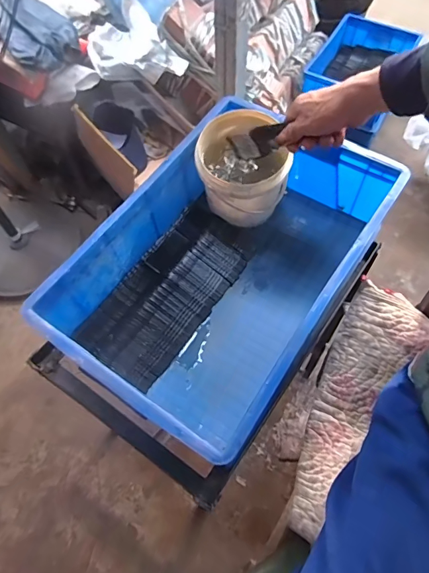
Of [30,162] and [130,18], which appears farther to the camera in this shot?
[30,162]

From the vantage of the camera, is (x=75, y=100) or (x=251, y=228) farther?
(x=75, y=100)

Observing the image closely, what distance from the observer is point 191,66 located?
4.978 ft

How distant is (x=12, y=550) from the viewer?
1107 mm

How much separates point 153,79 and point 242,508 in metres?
1.43

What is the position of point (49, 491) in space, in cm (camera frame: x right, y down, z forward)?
(-48.6, 60.4, 117.3)

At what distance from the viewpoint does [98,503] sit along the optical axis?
3.698 ft

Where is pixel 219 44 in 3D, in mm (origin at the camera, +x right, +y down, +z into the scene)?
(16, -768, 1260)

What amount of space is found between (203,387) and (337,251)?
1.150ft

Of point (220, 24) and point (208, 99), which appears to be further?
point (208, 99)

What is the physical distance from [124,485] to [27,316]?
852 mm

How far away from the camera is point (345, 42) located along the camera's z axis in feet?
6.29

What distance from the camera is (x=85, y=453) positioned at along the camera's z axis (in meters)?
1.21

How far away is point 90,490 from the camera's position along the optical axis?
3.761 feet

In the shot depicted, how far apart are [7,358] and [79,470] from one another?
1.565ft

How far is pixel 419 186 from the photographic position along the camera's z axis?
1.72 m

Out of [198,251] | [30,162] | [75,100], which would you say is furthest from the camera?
[30,162]

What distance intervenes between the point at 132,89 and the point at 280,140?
3.728ft

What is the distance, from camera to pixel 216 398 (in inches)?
24.69

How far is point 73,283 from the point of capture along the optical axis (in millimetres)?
595

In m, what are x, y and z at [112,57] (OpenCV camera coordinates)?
(-0.362, -0.810, 1.405)

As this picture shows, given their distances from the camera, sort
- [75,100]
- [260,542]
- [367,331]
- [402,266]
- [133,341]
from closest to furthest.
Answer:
[367,331] → [133,341] → [260,542] → [75,100] → [402,266]

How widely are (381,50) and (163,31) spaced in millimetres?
1099
